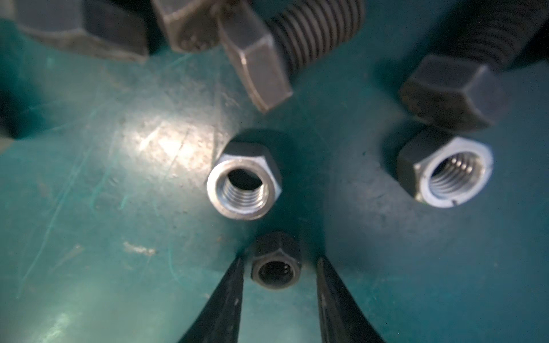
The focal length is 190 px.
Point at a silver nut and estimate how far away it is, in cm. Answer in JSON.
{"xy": [445, 187], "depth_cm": 6.8}
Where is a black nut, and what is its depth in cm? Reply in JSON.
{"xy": [275, 255], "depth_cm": 7.4}
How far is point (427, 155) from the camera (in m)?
0.061
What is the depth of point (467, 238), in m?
0.087
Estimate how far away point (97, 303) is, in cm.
10.5
